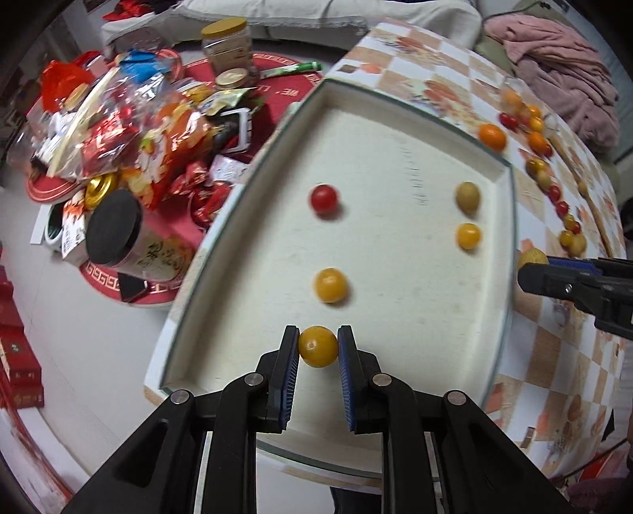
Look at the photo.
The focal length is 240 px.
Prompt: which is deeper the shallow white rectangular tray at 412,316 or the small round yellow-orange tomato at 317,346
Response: the shallow white rectangular tray

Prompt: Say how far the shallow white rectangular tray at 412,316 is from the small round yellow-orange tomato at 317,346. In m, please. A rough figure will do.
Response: 0.09 m

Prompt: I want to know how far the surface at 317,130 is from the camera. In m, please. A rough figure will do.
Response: 0.20 m

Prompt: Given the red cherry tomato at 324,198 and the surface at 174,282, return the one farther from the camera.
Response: the surface at 174,282

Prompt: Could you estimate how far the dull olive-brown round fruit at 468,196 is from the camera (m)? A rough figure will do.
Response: 0.17 m

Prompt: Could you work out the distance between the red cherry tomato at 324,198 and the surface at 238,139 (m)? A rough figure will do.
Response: 0.29 m

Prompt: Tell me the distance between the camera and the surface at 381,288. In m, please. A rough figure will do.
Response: 0.17 m

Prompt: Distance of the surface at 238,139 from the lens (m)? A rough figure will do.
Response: 0.35 m

